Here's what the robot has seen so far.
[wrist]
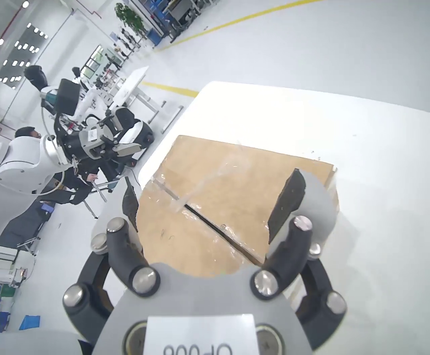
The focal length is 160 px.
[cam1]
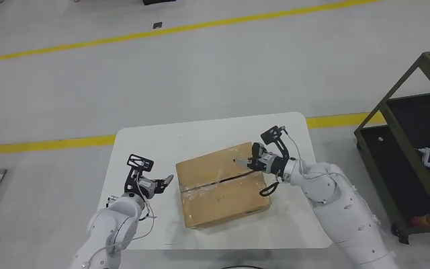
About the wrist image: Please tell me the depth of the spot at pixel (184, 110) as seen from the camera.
2.18 metres.
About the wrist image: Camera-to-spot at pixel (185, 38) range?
3.73 metres.
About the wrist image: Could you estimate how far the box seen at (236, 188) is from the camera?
0.21 metres.
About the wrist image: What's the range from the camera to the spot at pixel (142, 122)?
2.20 metres.
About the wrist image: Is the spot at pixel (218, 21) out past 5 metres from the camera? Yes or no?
No.
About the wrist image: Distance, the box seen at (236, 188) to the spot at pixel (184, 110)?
2.18 metres.
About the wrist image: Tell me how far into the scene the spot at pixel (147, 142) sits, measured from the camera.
2.29 metres.
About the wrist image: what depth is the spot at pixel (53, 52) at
4.47 metres.
